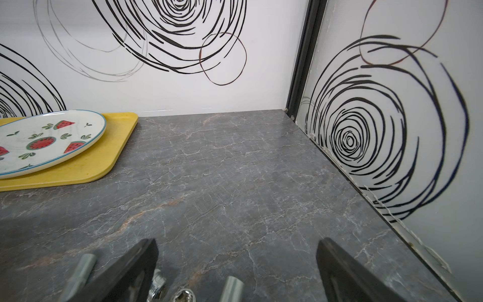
**Under 20 in from my fingertips to the yellow tray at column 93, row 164? Yes or no?**
Yes.

